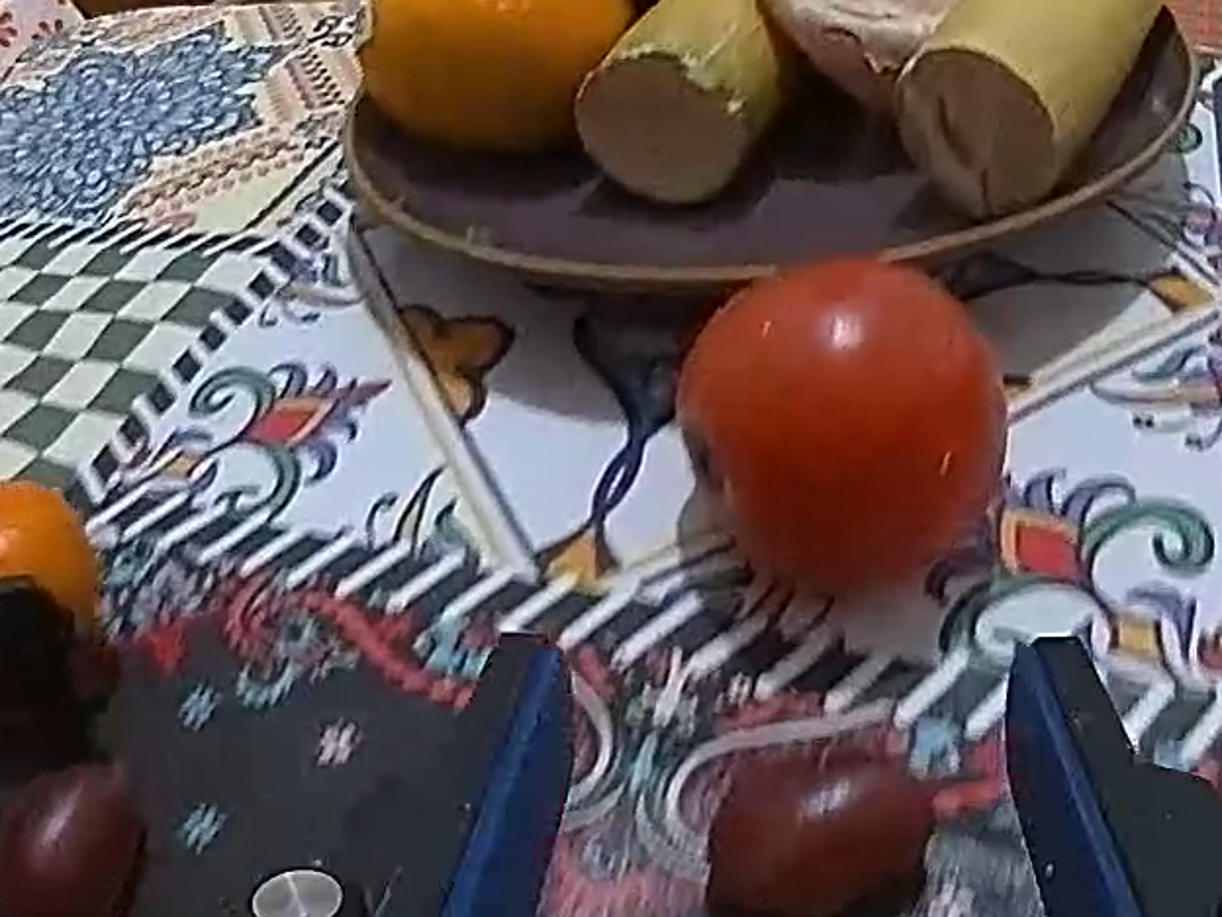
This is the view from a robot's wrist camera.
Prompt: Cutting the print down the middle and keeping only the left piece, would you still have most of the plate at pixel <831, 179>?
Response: no

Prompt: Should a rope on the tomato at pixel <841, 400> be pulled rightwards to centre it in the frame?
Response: no

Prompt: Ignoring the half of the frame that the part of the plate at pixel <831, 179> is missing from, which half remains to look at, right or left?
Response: right

